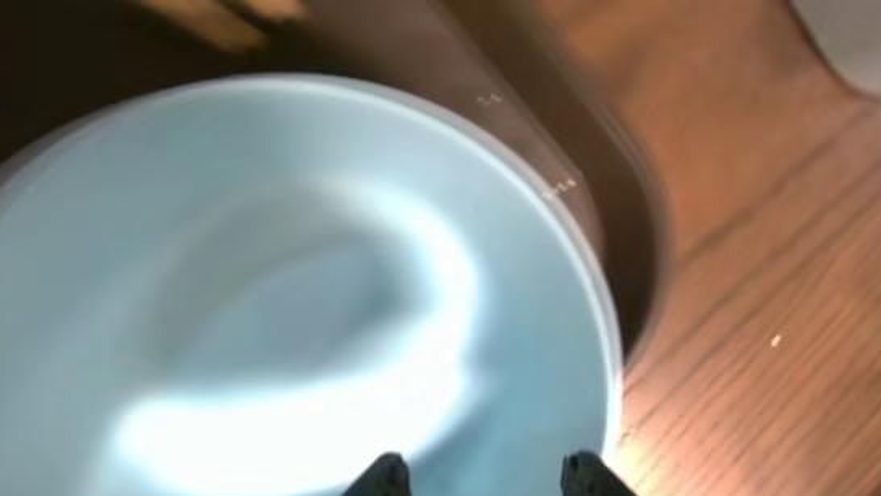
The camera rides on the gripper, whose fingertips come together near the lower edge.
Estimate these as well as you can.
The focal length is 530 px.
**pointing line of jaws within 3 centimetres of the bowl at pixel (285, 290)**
No

